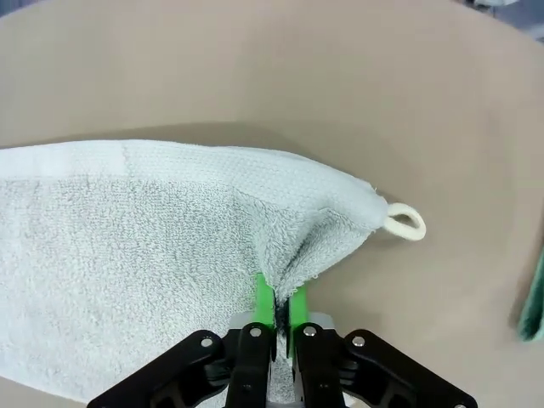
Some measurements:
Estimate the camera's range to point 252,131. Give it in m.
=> Approx. 0.140m
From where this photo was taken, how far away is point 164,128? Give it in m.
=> Approx. 0.136m
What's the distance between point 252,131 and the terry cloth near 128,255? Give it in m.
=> Approx. 0.085m
